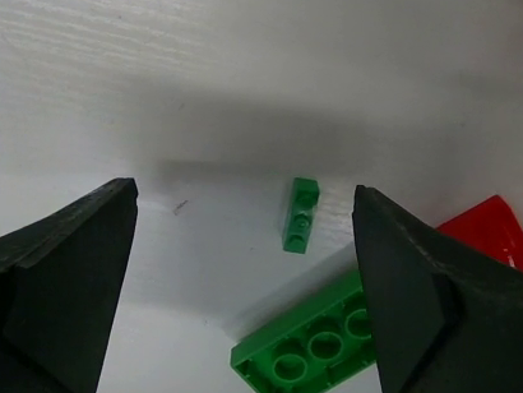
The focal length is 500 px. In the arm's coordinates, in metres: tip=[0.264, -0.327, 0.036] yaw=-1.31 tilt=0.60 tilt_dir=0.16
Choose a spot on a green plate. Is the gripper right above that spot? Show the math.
Green plate: pixel (313, 354)
Where the gripper would land: (239, 169)
Offset right in the image ≈ 0.026 m
Offset up in the image ≈ -0.067 m
Image right, in the arm's axes = (cos(yaw), sin(yaw)) = (cos(-1.31), sin(-1.31)) = (0.258, -0.966)
Image up, in the arm's axes = (-sin(yaw), cos(yaw)) = (0.966, 0.258)
Move = offset right · image right + offset up · image up = 0.026 · (0.258, -0.966) + (-0.067) · (0.966, 0.258) = (-0.058, -0.042) m
Target = tip + move = (0.264, -0.327) + (-0.058, -0.042) = (0.206, -0.369) m
Length of the move = √((-0.058)² + (-0.042)²) = 0.072 m
Lined up (within 0.02 m)? 0.072 ≥ 0.02, so no
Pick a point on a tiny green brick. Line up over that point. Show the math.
Tiny green brick: pixel (300, 213)
Where the gripper would land: (239, 169)
Offset right in the image ≈ 0.020 m
Offset up in the image ≈ -0.013 m
Image right, in the arm's axes = (cos(yaw), sin(yaw)) = (cos(-1.31), sin(-1.31)) = (0.258, -0.966)
Image up, in the arm's axes = (-sin(yaw), cos(yaw)) = (0.966, 0.258)
Move = offset right · image right + offset up · image up = 0.020 · (0.258, -0.966) + (-0.013) · (0.966, 0.258) = (-0.007, -0.023) m
Target = tip + move = (0.264, -0.327) + (-0.007, -0.023) = (0.257, -0.350) m
Length of the move = √((-0.007)² + (-0.023)²) = 0.024 m
Lined up before the move (within 0.02 m)? 0.024 ≥ 0.02, so no
